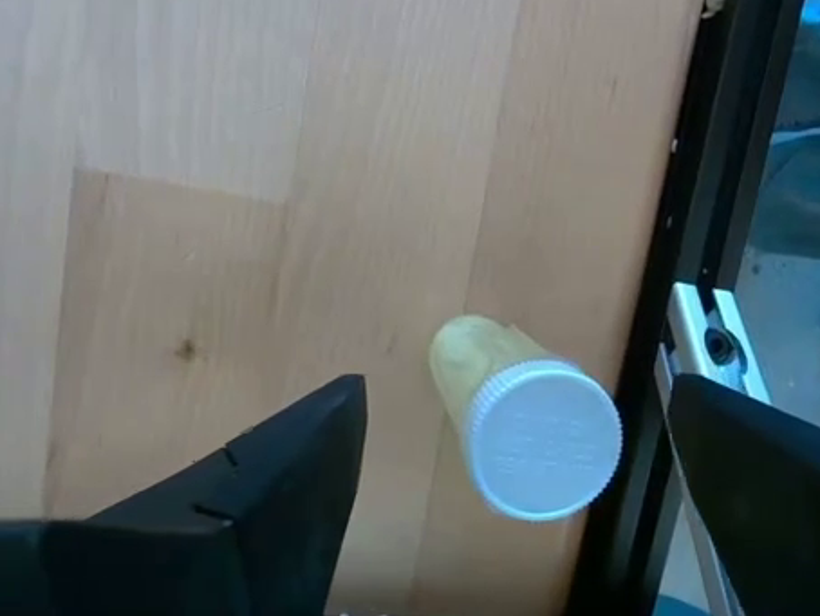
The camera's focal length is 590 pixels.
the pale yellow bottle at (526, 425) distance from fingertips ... 0.014 m
